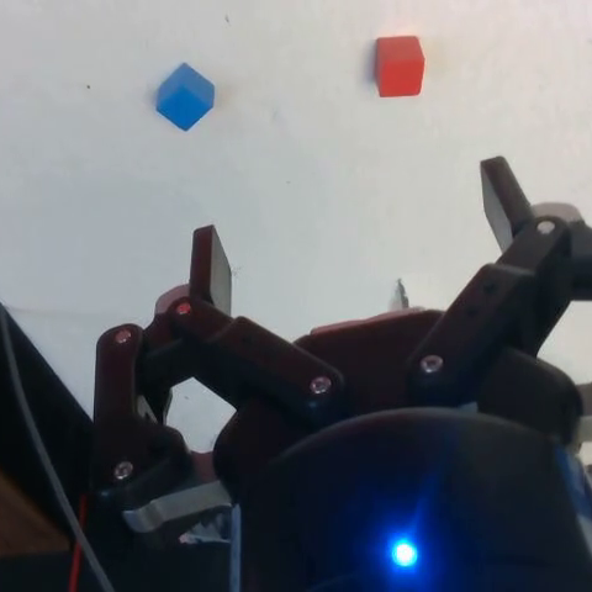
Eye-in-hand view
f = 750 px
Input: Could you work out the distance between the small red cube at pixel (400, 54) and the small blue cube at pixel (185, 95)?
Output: My estimate is 14.8 centimeters.
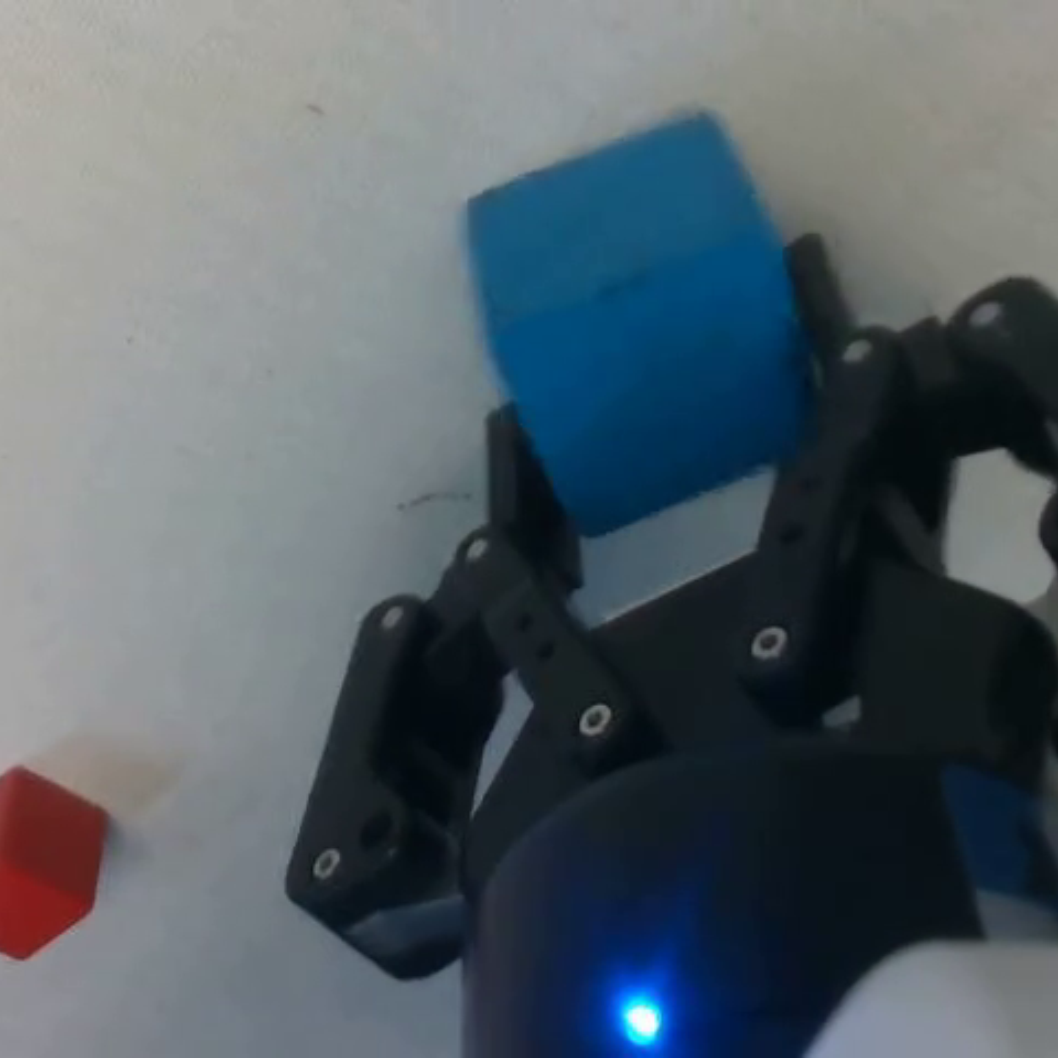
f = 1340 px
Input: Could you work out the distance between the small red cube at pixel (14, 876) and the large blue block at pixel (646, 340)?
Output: My estimate is 19.8 centimeters.
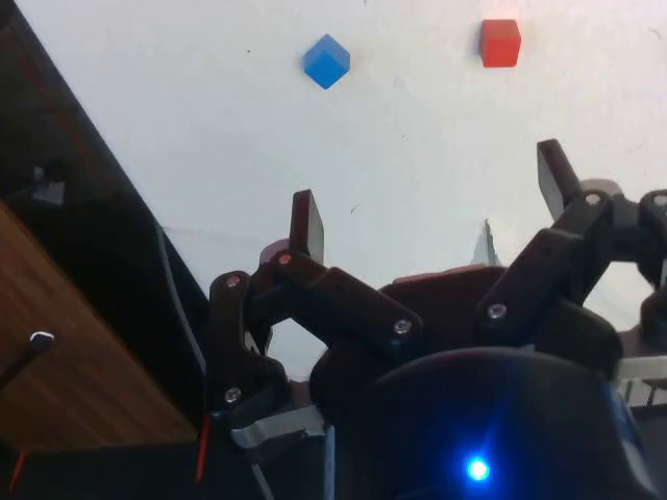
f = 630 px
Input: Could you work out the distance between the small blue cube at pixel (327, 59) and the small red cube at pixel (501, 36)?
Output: My estimate is 14.7 centimeters.
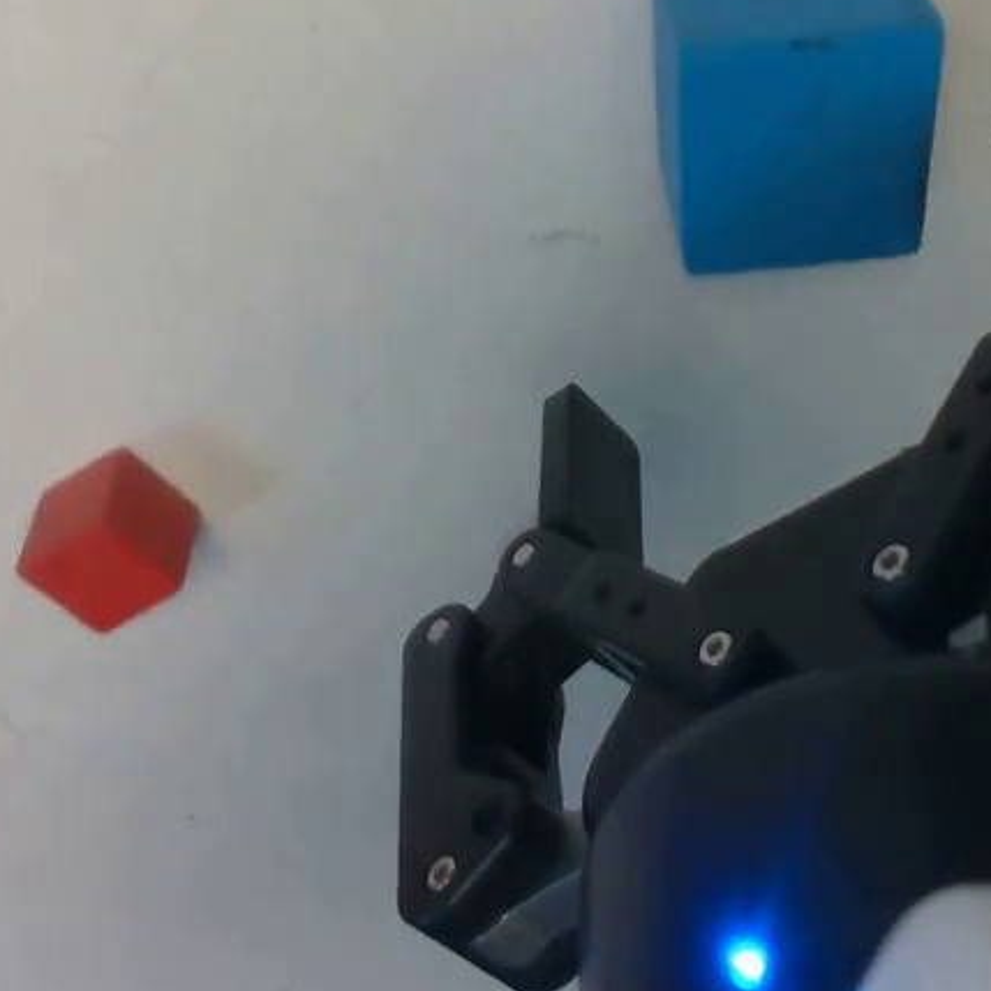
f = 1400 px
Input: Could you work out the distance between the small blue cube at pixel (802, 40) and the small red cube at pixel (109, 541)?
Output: My estimate is 20.1 centimeters.
